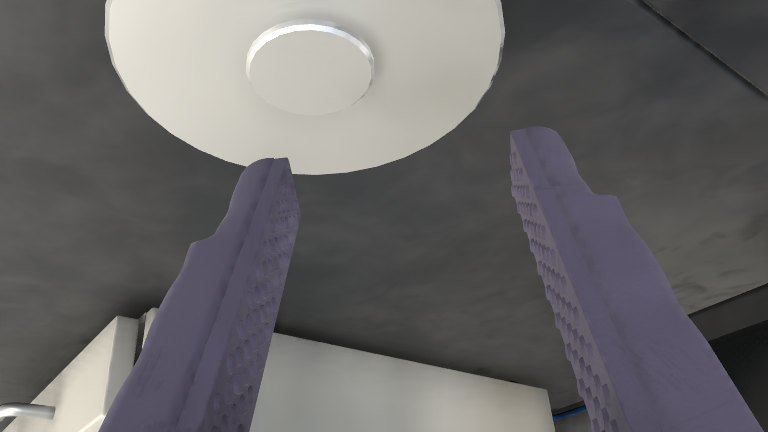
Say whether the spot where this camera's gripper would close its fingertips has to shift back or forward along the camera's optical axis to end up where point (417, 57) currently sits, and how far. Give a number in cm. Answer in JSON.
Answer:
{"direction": "forward", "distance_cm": 2.6}

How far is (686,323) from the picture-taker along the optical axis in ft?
0.31

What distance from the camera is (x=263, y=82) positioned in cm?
19.3

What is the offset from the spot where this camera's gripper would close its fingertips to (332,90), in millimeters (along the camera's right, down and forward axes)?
(-19, -26, 30)

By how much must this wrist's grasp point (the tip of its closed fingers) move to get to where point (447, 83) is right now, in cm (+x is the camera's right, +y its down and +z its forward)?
(1.5, -2.9, 3.6)

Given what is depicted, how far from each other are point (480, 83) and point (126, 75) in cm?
10.2

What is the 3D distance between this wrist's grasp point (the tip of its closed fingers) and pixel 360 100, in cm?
4.9

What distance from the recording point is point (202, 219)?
1.271 ft

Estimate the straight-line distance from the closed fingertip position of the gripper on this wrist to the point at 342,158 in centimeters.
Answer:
6.8

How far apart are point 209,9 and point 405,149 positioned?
0.268ft

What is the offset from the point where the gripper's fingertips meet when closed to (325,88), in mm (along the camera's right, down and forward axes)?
(-21, -26, 29)

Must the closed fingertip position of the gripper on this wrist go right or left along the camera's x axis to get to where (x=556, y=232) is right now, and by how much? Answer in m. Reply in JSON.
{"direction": "right", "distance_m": 0.026}

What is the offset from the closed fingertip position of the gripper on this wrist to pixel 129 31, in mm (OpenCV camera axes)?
(-71, -38, 12)

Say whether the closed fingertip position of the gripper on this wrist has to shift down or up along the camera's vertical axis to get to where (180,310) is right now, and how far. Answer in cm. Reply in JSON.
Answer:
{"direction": "down", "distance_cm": 2.6}

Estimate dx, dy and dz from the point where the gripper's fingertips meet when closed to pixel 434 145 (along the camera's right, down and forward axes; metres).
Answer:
(0.021, -0.025, 0.174)

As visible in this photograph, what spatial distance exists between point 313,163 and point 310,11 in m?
0.07

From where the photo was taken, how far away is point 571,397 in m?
0.74

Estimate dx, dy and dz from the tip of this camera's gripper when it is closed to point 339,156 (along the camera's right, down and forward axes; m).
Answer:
(-0.019, -0.010, 0.064)

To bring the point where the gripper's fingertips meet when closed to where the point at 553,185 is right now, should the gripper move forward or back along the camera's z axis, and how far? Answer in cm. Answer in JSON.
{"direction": "back", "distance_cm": 3.5}

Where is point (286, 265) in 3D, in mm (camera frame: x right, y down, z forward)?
(-21, 11, 150)
